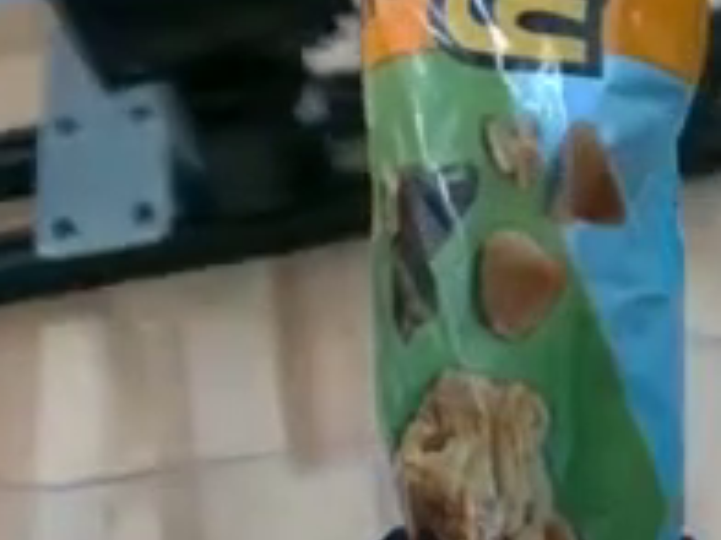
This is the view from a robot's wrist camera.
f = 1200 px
Input: I'd like to know how much farther the point at (222, 405) is than the green-and-orange granola bar at (524, 181) from where the camera is. I need it in m.
Output: Along the optical axis, the point at (222, 405) is offset behind the green-and-orange granola bar at (524, 181) by 0.334m.
Input: Is the point at (343, 130) or the point at (454, 292) the nearer one?
Output: Between the point at (343, 130) and the point at (454, 292), the one more in the foreground is the point at (454, 292).
Input: Can you tell me whether the point at (667, 519) or the point at (45, 31) is closer to the camera?
Output: Looking at the point at (667, 519) and the point at (45, 31), the camera sits closer to the point at (667, 519).
Input: What's the camera's distance to the point at (406, 181) in m?
Output: By my estimate, the point at (406, 181) is 0.091m from the camera.
Input: At what distance from the camera does the point at (516, 236) appear in m?
Output: From the lens, the point at (516, 236) is about 0.087m away.
Input: how far apart the green-and-orange granola bar at (524, 181) and the point at (222, 405)
I need it in m.
Output: From the green-and-orange granola bar at (524, 181) to the point at (222, 405) it is 0.343m.
